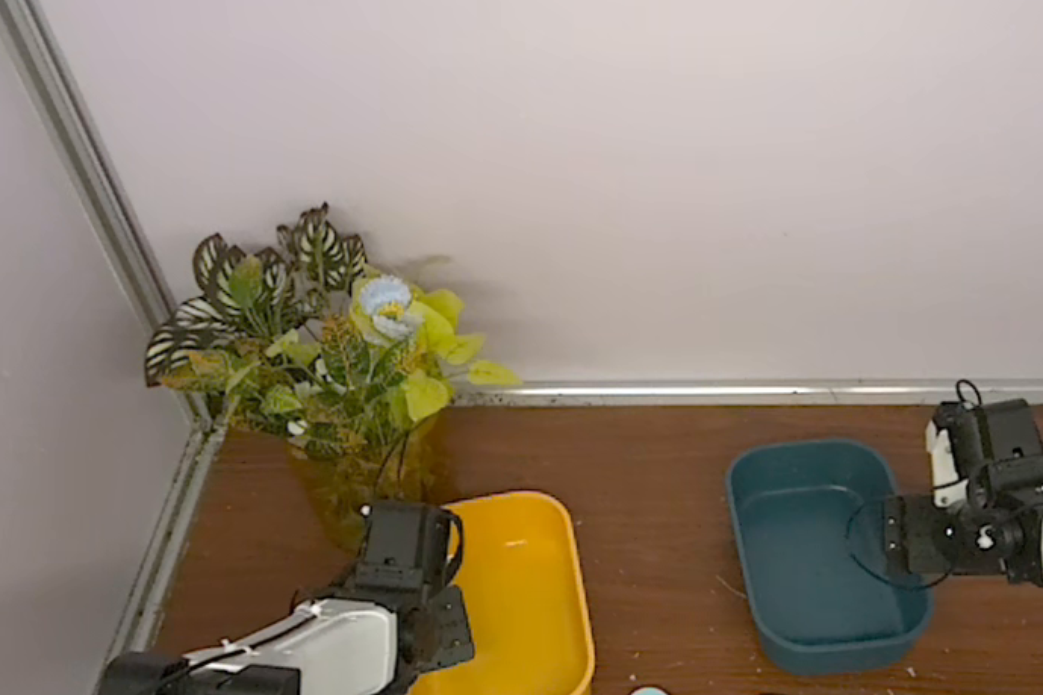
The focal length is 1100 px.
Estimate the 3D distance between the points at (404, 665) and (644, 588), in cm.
35.8
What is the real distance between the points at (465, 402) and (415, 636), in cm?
54.8
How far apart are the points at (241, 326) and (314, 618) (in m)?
0.444
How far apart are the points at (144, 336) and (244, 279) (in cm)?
9.9
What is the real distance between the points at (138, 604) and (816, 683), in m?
0.692
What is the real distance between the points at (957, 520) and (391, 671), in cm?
45.0
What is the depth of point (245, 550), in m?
1.111
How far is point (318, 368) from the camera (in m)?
0.988
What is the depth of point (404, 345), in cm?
90.7
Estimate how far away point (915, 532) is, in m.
0.917
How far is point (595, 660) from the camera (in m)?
0.938
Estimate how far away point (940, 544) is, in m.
0.908
